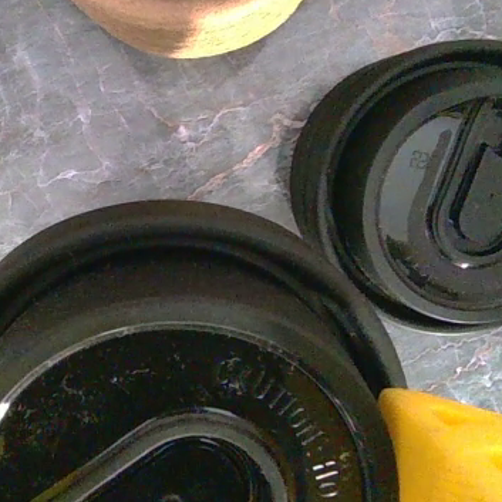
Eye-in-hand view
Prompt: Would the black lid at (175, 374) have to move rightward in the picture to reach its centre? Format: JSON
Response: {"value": "yes"}

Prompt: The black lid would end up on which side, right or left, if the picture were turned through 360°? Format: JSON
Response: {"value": "left"}

